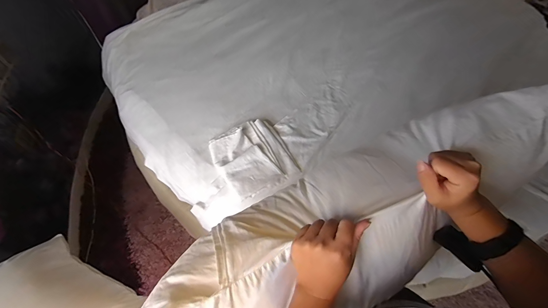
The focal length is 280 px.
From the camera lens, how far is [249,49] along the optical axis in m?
1.194

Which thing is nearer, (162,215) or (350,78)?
(350,78)

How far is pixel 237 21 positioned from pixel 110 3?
0.540 metres

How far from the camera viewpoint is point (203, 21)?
4.102 feet

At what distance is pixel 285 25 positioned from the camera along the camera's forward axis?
127.8 cm

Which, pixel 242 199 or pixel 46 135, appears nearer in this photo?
pixel 242 199

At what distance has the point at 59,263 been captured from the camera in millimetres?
713

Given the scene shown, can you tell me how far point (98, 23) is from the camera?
1.229 meters

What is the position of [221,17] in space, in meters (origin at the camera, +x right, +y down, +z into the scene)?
(-0.239, -0.620, 1.269)

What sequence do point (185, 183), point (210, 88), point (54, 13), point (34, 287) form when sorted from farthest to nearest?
1. point (54, 13)
2. point (210, 88)
3. point (185, 183)
4. point (34, 287)

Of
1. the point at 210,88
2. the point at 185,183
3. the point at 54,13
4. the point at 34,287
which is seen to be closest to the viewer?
the point at 34,287

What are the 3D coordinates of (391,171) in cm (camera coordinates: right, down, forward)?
(18.9, 2.8, 44.8)

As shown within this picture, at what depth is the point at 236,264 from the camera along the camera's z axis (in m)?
0.383

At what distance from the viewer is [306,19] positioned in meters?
1.322

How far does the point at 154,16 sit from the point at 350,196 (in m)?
1.261

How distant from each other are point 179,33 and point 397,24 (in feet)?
4.363

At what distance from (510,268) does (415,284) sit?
67.7cm

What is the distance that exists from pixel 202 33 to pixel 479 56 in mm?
1471

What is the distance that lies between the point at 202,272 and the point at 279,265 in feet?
0.345

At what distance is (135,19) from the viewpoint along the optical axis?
1320 millimetres

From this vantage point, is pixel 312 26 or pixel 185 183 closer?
pixel 185 183

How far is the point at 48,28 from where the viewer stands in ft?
4.063

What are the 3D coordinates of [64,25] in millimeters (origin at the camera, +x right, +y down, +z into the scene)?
(-981, -600, 1306)
